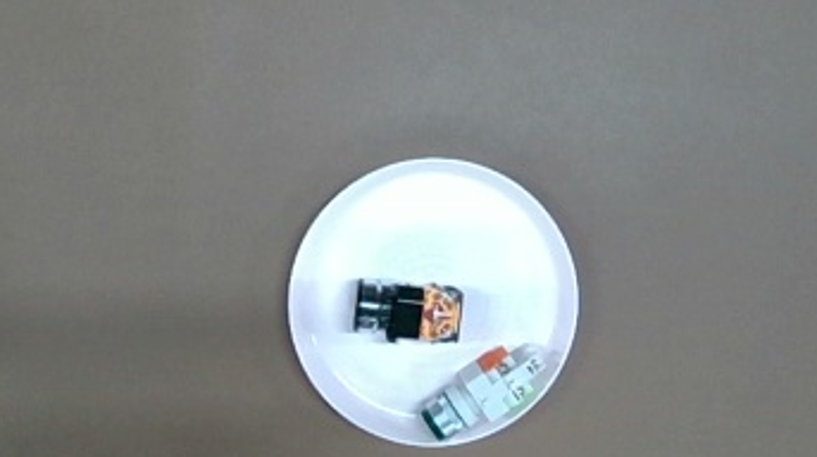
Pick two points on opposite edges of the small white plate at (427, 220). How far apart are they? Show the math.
True span ~ 18.4 cm
Opposite edges: (289, 303), (577, 303)
Span in the image = 577 - 289 = 288 px
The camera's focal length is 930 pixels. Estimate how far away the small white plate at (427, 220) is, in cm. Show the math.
Depth = focal length * true span / span in the image = 930 * 18.4 / 288 = 59.4 cm
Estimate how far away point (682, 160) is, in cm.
59.8
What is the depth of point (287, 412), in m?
0.604
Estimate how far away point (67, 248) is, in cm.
59.1
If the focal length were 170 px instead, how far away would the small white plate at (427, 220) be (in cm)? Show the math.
Depth = focal length * true span / span in the image = 170 * 18.4 / 288 = 10.9 cm
